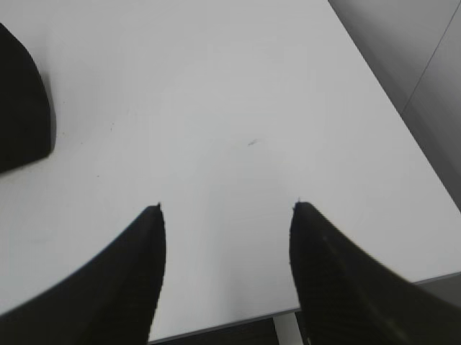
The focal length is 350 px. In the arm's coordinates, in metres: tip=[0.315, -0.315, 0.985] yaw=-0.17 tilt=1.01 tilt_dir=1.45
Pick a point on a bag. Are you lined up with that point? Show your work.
Bag: at (21, 108)
Where the gripper would land if it went straight down: (245, 326)
Offset right in the picture ≈ -0.216 m
Offset up in the picture ≈ 0.198 m
Picture right, in the arm's axes = (cos(yaw), sin(yaw)) = (cos(-0.17), sin(-0.17)) = (0.986, -0.169)
Picture up, in the arm's axes = (-sin(yaw), cos(yaw)) = (0.169, 0.986)
Move = offset right × picture right + offset up × picture up = -0.216 × (0.986, -0.169) + 0.198 × (0.169, 0.986) = (-0.180, 0.232) m
Target = tip + move = (0.315, -0.315) + (-0.180, 0.232) = (0.135, -0.083) m
Length of the move = √((-0.180)² + 0.232²) = 0.294 m
Lined up (within 0.02 m)? 0.294 ≥ 0.02, so no
